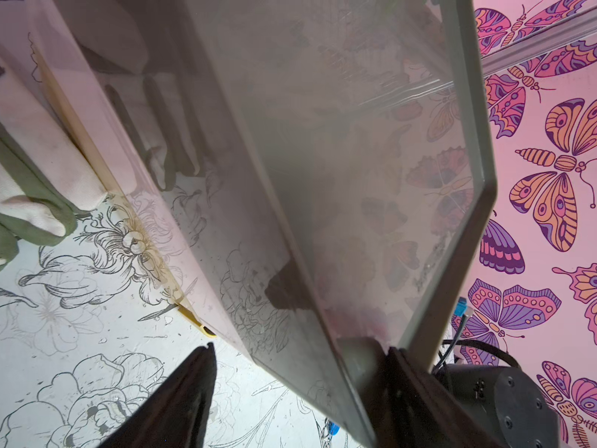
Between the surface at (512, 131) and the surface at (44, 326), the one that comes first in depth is the surface at (44, 326).
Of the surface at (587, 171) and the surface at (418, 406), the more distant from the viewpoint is the surface at (587, 171).
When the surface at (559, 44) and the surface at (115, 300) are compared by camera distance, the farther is the surface at (559, 44).
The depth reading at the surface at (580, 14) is 48.2 centimeters.
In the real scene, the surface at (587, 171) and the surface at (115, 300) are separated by 82.2 centimeters, point to point.
